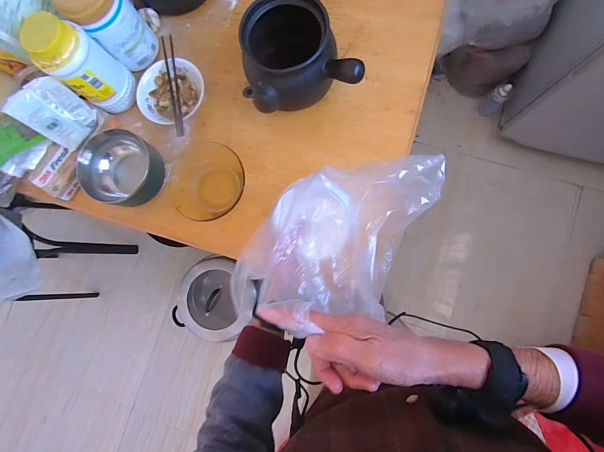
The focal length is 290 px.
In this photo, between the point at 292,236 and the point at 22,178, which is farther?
the point at 22,178

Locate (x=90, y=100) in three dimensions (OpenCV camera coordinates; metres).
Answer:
(-0.477, -0.283, 0.663)

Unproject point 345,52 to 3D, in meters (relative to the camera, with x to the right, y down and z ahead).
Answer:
(0.100, -0.400, 0.679)

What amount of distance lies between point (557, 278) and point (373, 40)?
4.308 ft

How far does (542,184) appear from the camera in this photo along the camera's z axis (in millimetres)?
1331

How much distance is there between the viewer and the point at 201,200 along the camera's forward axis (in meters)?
0.678

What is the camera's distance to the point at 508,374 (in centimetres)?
24.8

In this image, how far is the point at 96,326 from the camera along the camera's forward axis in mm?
1467

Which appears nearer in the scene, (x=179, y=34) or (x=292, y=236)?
(x=292, y=236)

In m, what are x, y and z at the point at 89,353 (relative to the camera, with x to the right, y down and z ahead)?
(-1.056, 0.635, 1.459)

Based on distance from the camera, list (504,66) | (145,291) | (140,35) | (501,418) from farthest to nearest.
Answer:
1. (145,291)
2. (504,66)
3. (140,35)
4. (501,418)

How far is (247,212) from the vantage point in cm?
67.5

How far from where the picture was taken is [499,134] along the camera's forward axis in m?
1.324

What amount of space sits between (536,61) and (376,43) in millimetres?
983

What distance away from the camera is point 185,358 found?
1447mm

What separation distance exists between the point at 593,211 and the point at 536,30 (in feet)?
2.630

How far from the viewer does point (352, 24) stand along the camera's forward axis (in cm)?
69.6

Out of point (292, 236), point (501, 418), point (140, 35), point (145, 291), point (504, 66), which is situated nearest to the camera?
point (501, 418)

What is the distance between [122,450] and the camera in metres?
1.398

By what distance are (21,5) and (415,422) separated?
3.182ft

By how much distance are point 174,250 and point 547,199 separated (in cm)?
178.6

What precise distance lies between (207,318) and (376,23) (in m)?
1.106

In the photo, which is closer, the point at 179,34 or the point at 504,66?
the point at 179,34
